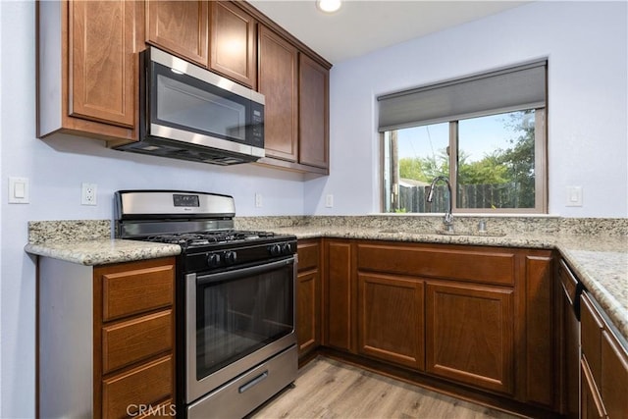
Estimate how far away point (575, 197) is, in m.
1.954
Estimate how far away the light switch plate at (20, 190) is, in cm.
139.6
